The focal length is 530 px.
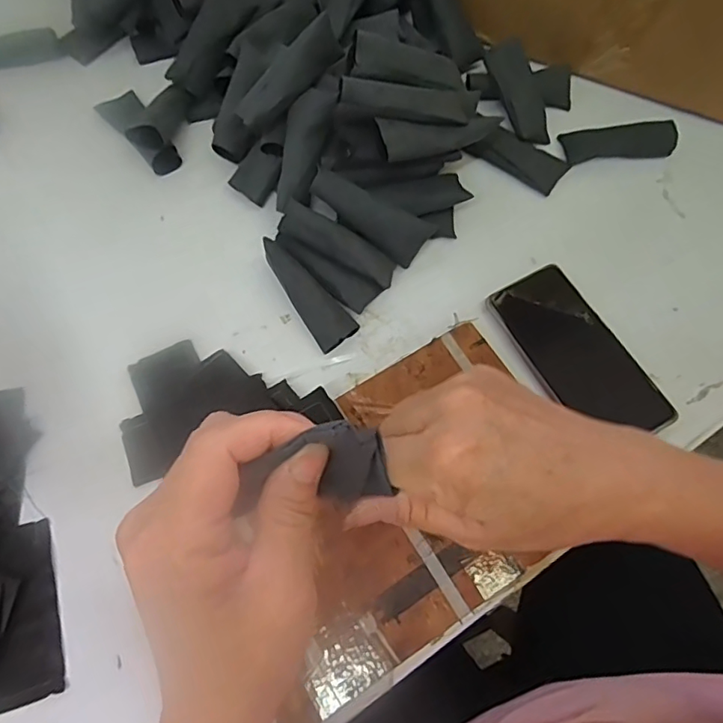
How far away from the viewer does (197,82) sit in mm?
511

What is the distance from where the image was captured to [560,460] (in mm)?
204

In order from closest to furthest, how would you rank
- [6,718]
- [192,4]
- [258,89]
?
1. [6,718]
2. [258,89]
3. [192,4]

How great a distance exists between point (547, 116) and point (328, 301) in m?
0.30

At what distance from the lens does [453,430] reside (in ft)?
0.66

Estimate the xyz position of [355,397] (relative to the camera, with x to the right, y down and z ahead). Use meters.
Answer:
(-0.005, 0.028, 0.416)

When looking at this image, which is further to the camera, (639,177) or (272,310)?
(639,177)

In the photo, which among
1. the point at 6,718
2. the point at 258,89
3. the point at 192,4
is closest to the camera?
the point at 6,718

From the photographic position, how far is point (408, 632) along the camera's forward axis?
357mm

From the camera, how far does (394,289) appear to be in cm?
46.5

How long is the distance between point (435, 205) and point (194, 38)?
280 mm

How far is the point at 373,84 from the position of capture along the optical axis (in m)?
0.43

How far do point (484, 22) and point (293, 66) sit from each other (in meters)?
0.25

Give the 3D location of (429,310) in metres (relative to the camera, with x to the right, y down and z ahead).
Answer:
(0.058, -0.044, 0.456)

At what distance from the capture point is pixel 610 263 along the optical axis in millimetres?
476

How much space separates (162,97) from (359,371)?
13.24 inches

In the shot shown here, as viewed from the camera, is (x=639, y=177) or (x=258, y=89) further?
(x=639, y=177)

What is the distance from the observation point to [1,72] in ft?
1.82

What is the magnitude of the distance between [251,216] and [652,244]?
1.225ft

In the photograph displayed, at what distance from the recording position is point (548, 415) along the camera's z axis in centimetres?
21.9

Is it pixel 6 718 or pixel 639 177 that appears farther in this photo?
pixel 639 177

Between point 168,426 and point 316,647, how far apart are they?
0.635 ft

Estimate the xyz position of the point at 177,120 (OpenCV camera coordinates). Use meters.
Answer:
(-0.183, -0.240, 0.528)
